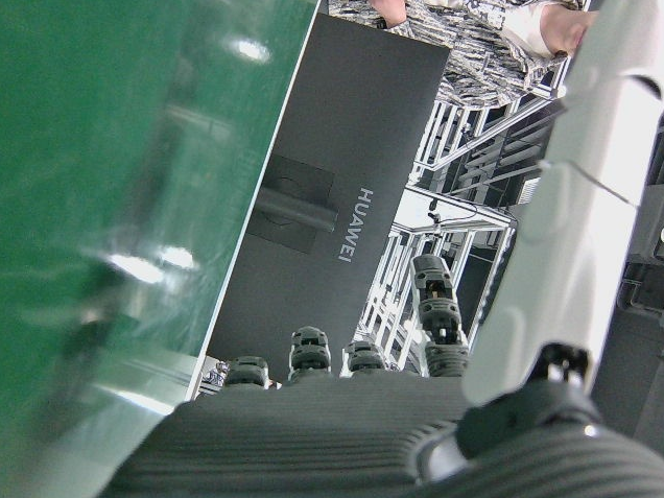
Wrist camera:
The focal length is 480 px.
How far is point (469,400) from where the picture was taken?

8 centimetres

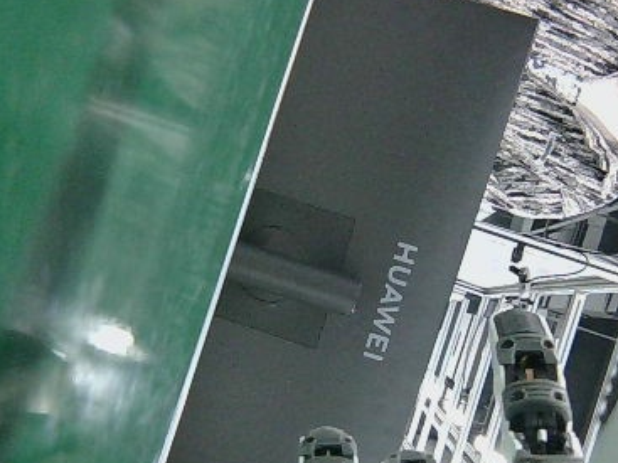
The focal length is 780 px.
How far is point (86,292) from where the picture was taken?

13 centimetres

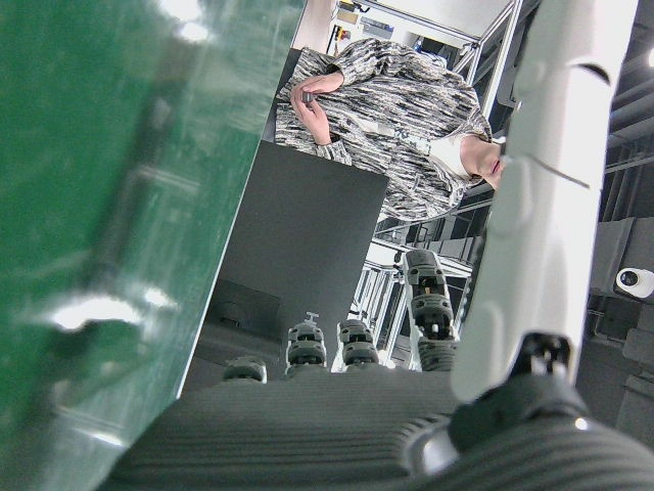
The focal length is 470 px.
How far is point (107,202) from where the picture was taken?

10 centimetres

